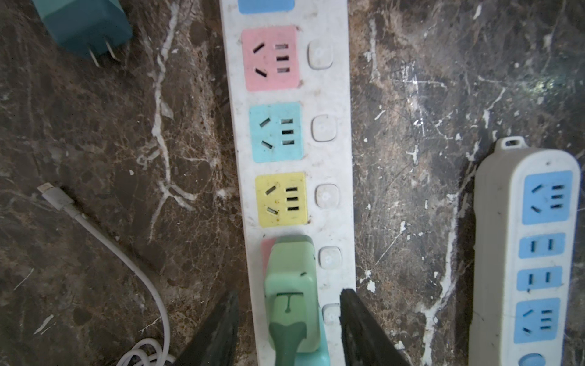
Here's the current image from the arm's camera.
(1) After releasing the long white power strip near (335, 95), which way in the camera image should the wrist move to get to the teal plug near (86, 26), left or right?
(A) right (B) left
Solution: (B)
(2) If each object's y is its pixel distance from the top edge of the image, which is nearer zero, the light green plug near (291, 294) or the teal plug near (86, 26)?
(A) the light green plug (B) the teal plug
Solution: (B)
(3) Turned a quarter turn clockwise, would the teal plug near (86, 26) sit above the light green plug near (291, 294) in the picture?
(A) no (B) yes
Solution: (B)
